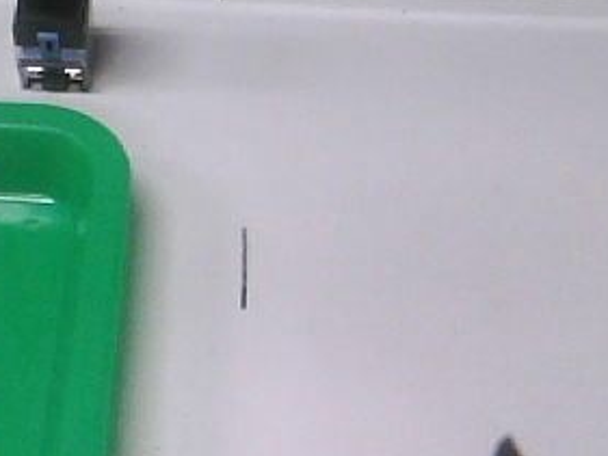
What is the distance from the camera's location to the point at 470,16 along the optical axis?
49.9 cm

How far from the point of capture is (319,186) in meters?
0.426

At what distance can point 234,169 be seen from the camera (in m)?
0.427

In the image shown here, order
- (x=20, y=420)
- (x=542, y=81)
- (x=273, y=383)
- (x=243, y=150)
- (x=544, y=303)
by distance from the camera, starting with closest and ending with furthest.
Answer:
(x=20, y=420) < (x=273, y=383) < (x=544, y=303) < (x=243, y=150) < (x=542, y=81)

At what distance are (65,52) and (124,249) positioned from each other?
0.108m

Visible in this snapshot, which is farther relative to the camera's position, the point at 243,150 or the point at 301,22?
the point at 301,22

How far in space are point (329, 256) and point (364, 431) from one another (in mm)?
74

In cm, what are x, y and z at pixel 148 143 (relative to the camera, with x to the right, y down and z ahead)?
(-6.3, -3.4, 43.1)

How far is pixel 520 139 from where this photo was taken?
1.488 ft

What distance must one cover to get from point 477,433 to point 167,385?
0.348ft

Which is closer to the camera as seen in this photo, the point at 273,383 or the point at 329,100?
the point at 273,383

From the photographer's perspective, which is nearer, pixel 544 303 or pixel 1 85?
pixel 544 303

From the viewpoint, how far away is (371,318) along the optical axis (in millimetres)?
389

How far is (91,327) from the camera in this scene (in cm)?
33.9

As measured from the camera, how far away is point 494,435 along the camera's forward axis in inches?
14.38

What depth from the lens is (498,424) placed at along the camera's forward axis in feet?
1.207

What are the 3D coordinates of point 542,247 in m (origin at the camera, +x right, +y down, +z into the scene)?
(0.090, 0.008, 0.419)

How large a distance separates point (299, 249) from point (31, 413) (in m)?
0.120

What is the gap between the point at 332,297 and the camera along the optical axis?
0.394 metres

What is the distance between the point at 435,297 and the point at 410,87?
11.0 centimetres

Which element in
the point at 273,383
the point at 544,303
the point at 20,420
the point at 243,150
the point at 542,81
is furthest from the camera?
the point at 542,81

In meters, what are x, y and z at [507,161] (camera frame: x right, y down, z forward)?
(0.082, -0.027, 0.446)

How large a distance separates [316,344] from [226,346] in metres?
0.032
